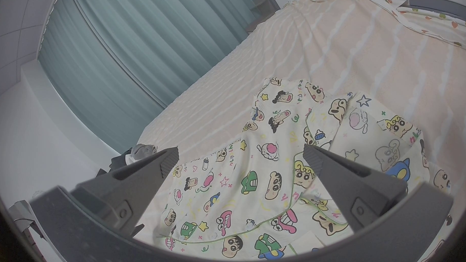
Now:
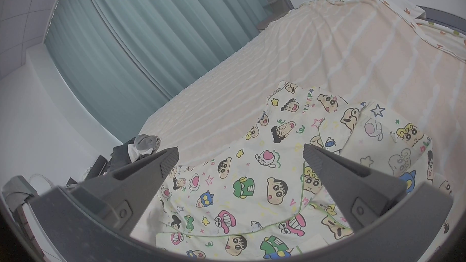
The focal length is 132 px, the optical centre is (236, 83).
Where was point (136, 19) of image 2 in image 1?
[126, 30]
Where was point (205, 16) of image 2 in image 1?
[193, 23]
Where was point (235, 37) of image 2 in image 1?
[225, 42]
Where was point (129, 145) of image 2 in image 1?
[126, 155]
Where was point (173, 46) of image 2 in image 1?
[164, 55]
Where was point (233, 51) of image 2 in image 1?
[224, 55]
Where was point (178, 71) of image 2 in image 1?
[171, 79]
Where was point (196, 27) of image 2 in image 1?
[186, 34]
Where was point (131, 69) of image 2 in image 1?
[124, 80]
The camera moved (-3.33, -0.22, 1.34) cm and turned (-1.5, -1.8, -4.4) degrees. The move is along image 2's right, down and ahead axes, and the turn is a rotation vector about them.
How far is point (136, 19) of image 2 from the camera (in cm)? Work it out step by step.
In image 1: (126, 30)
Lens distortion: too large to triangulate
Depth by eye ≈ 119.4 cm
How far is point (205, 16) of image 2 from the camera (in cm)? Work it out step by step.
In image 1: (193, 23)
Lens distortion: small
Without the rotation = (193, 23) rotated by (1.5, 1.8, 4.4) degrees = (202, 16)
Parallax in x = 202 - 205 = -3 px, too small to triangulate
Depth by eye ≈ 130.5 cm
